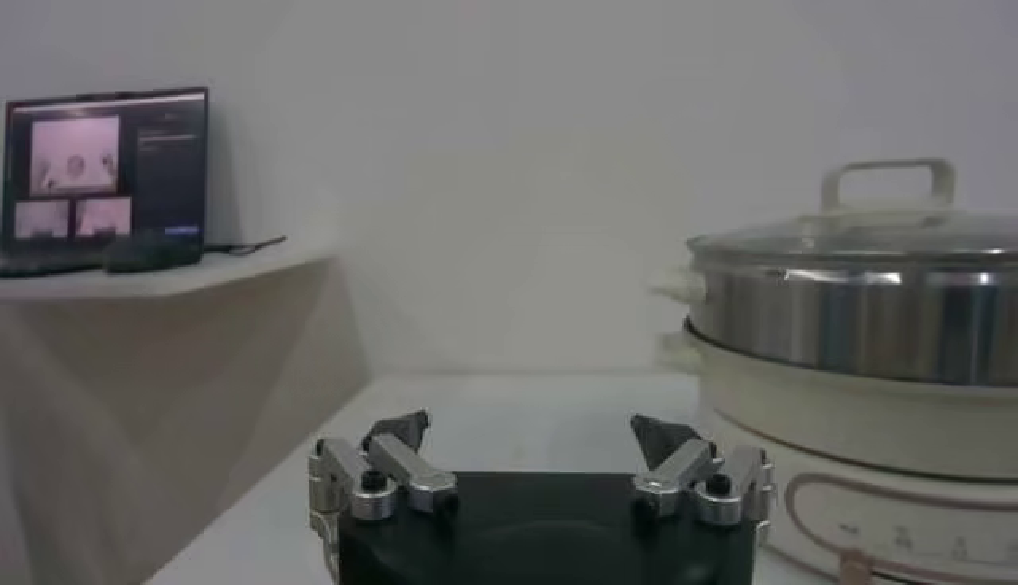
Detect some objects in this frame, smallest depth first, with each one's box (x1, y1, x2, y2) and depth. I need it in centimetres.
white electric steamer pot: [655, 159, 1018, 583]; 30.6 cm
black laptop: [0, 87, 208, 278]; 83.5 cm

